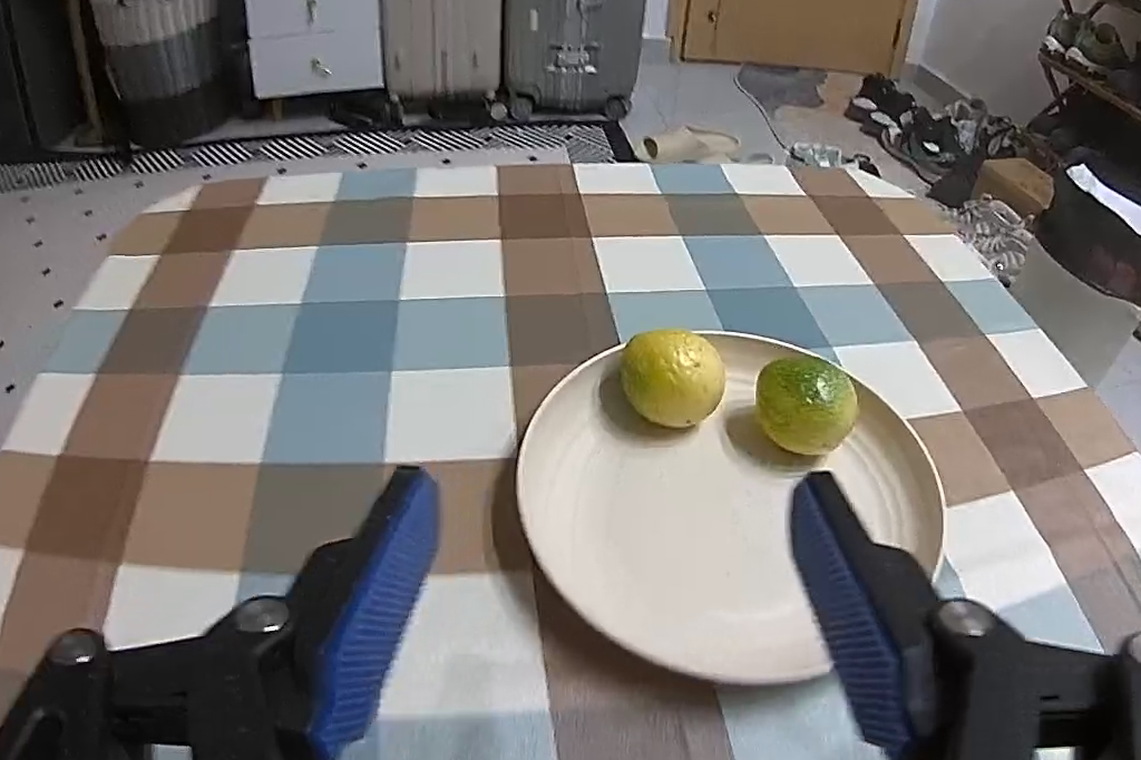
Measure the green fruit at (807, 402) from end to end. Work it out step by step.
Physical size ≈ 4.9 cm
Endpoints: (807, 357), (807, 455)
Apparent size = 455 - 357 = 98 px
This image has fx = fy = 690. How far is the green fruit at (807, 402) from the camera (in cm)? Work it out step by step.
Depth = focal length · physical size / apparent size = 690 · 4.9 / 98 = 34.5 cm
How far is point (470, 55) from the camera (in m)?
1.64
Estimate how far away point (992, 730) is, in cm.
5.2
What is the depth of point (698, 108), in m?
1.94
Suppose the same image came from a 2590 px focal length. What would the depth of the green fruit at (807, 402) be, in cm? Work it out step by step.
Depth = focal length · physical size / apparent size = 2590 · 4.9 / 98 = 129.5 cm
